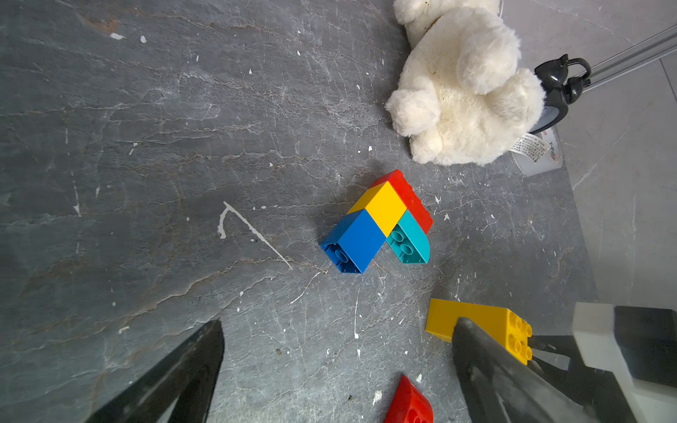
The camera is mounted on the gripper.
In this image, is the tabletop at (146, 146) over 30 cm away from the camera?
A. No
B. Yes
A

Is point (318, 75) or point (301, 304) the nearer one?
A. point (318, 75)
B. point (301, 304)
B

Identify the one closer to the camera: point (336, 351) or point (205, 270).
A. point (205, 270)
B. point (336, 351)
A

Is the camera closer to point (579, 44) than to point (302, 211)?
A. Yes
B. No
B

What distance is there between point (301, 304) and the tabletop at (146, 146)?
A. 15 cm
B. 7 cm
A

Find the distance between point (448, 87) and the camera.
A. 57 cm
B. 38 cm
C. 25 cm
C

